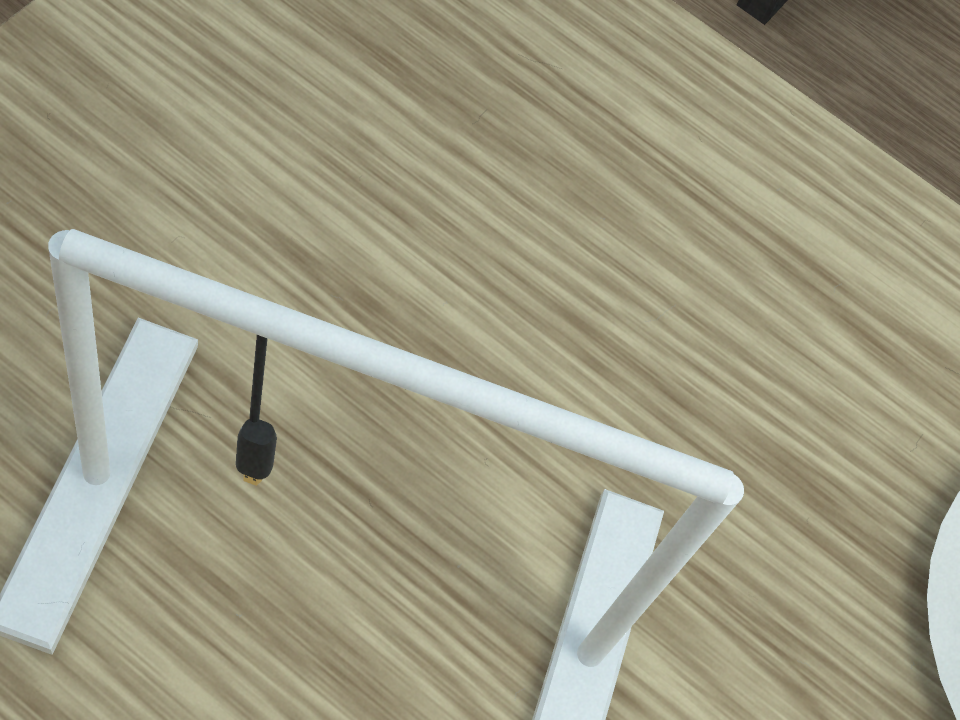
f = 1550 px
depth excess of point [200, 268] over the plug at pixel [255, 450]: 7 inches
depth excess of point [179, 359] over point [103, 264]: 8 inches
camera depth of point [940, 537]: 29 inches
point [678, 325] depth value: 31 inches
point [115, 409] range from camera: 28 inches
